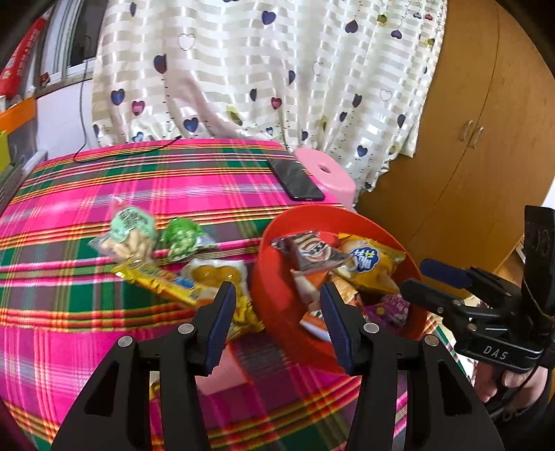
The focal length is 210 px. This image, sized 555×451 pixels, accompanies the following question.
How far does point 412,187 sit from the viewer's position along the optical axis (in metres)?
0.814

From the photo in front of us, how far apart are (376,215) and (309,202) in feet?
2.555

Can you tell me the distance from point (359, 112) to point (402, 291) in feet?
2.740

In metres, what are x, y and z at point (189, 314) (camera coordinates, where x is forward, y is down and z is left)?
(0.189, 0.081, 0.086)

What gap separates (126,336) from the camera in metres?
0.063

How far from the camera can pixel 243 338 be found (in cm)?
18.7

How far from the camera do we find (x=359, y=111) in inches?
28.62

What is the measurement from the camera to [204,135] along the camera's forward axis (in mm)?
577

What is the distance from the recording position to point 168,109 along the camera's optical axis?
1.672 ft

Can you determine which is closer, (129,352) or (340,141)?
(129,352)

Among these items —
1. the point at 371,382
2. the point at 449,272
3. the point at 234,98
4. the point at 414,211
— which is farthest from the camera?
the point at 414,211

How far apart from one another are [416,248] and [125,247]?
1046mm

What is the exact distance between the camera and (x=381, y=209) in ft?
3.249

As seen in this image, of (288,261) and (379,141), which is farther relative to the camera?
(379,141)

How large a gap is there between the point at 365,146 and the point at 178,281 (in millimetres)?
856

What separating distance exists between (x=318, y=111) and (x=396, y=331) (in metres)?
0.749

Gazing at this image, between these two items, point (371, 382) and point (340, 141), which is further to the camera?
point (340, 141)

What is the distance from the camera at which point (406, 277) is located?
258mm

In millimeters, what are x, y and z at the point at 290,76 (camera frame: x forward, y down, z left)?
(584, -532, -50)

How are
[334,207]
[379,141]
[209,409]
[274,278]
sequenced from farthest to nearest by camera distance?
[379,141], [334,207], [274,278], [209,409]

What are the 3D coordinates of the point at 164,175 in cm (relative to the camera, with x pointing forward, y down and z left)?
(35.4, -10.8, 21.0)

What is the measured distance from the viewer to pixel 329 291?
0.346ft

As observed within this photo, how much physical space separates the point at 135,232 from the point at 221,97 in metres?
0.484
